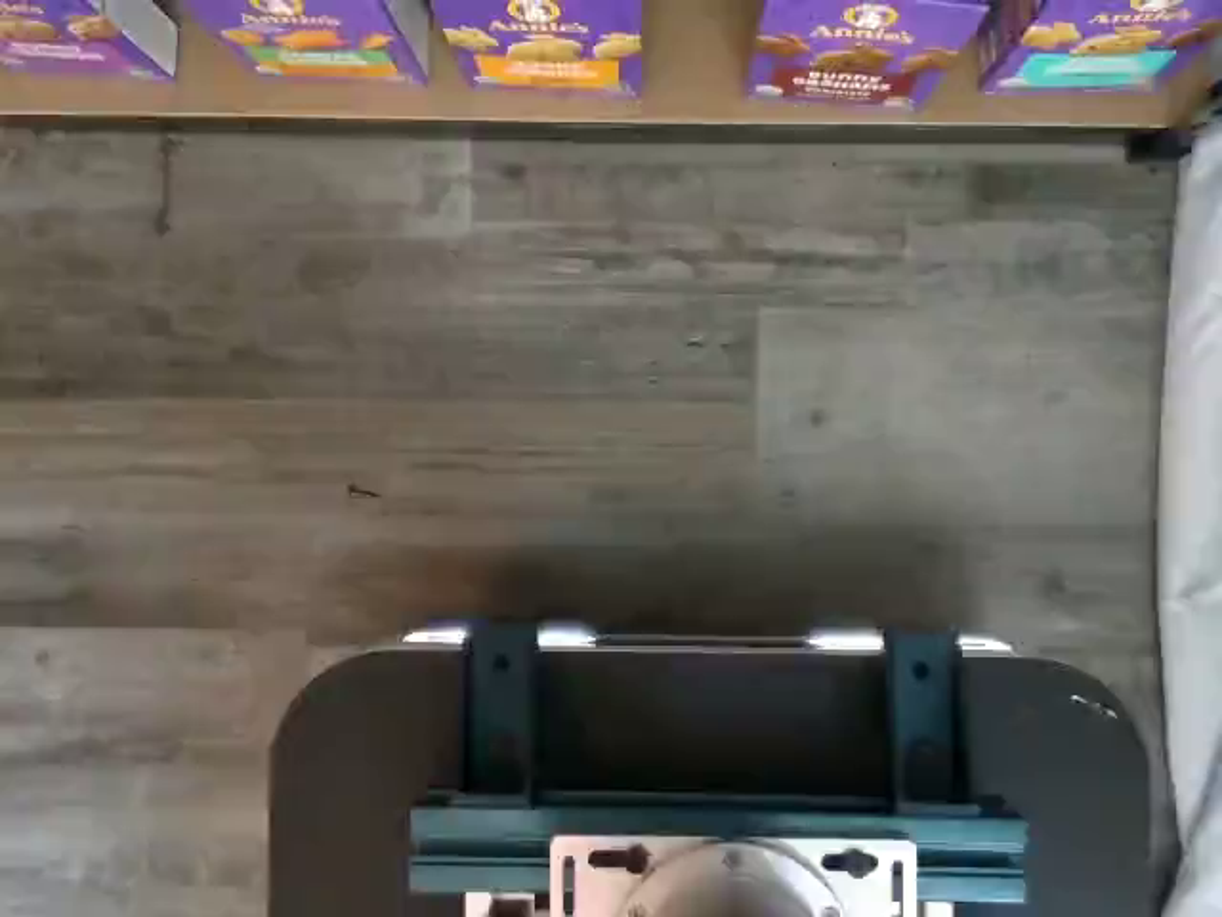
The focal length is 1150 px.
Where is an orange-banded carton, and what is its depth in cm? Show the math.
Pixel: (543, 44)
Edges: (453, 47), (640, 47)
Span in the image = 640 − 453 = 187 px
True span ≈ 13.4 cm
Depth = focal length × true span / span in the image = 1150 × 13.4 / 187 = 82.4 cm
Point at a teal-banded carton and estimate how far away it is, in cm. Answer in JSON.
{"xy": [1098, 48], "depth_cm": 83.0}
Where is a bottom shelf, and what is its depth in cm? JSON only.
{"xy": [690, 88], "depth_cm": 92.4}
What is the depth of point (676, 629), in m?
0.993
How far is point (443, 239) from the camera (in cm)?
99.8
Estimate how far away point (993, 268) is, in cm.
98.6
